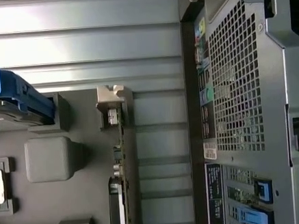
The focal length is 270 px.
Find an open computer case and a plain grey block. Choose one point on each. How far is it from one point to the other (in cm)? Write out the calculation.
Open computer case: at (241, 88), depth ≈ 20.5 cm
Plain grey block: at (48, 158), depth ≈ 17.3 cm
Gap in the image plane ≈ 14.9 cm
Depth gap = 20.5 - 17.3 = 3.2 cm
Straight-line distance = √(gap in the image plane² + depth gap²) = √(14.9² + 3.2²) = 15.2 cm
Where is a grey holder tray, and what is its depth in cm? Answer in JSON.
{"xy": [43, 207], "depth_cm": 31.5}
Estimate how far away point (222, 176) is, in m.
0.30
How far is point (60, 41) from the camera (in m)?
0.32
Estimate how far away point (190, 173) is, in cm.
32.1
